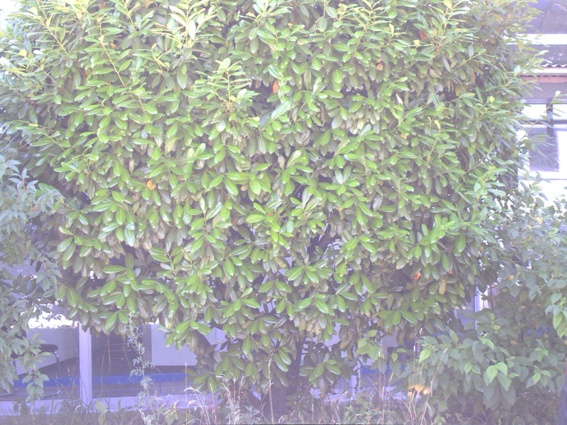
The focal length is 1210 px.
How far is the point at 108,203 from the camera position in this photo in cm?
666

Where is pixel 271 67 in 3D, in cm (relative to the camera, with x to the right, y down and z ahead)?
(-7, -78, 660)

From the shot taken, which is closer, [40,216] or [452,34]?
[40,216]

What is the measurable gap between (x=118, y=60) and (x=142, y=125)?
1.25ft

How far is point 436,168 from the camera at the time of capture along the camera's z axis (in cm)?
696

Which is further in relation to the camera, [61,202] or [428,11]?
[428,11]

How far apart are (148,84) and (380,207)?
1.47m

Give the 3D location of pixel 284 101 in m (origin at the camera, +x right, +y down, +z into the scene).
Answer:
(0.00, -0.61, 6.76)

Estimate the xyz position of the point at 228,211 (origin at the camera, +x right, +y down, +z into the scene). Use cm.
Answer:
(-30, -1, 659)

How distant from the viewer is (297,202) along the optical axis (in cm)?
664

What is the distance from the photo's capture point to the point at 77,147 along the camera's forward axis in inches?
266

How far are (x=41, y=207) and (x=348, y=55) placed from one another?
1.95 metres

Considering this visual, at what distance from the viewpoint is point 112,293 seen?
7579mm

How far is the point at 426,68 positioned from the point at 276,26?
0.88m

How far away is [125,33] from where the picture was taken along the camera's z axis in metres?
6.52

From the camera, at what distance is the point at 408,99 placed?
6.83 meters

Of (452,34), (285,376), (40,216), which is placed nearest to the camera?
(40,216)

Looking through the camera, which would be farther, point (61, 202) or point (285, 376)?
point (285, 376)

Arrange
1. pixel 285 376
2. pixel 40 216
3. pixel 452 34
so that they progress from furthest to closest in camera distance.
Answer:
pixel 285 376, pixel 452 34, pixel 40 216

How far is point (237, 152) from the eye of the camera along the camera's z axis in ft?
21.4

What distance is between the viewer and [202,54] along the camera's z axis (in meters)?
6.52

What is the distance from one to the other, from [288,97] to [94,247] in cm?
136

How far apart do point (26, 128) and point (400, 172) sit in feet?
7.69
